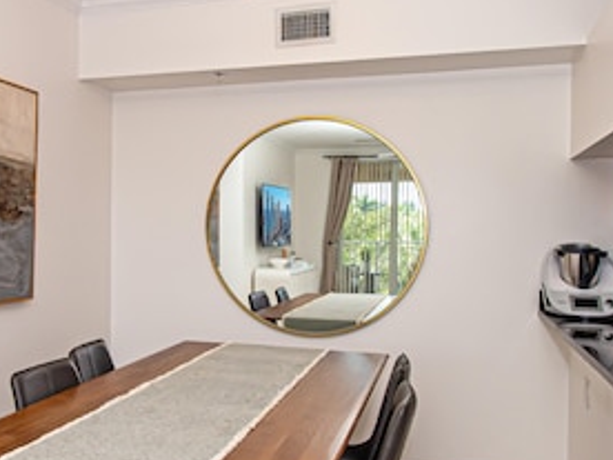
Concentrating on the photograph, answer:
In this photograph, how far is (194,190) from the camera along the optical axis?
391 cm

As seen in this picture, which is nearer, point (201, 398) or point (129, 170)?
point (201, 398)

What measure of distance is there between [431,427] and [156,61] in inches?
99.5

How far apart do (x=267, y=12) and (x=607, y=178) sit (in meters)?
1.94

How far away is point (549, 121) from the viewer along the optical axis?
3527 millimetres

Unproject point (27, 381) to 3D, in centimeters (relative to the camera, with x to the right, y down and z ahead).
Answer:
(-99, 54, 218)

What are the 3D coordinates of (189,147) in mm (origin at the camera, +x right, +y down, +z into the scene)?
(-729, -498, 3917)

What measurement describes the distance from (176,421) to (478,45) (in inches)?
90.5

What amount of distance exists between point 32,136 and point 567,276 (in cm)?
274

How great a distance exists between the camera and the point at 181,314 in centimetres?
393

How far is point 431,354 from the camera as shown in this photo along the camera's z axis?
3.61m

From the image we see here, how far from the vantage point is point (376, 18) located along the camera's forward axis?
3.33 metres

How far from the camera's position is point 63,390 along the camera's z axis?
2.34 meters

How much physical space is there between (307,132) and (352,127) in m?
0.26

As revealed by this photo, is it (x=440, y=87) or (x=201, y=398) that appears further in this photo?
(x=440, y=87)

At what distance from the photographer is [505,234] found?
355cm

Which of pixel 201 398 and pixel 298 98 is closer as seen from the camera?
pixel 201 398

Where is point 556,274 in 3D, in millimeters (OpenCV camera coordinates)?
(1225, 228, 3362)

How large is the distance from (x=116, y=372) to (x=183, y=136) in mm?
1821

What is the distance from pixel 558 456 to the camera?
3478 millimetres

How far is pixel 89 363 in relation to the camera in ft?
8.65
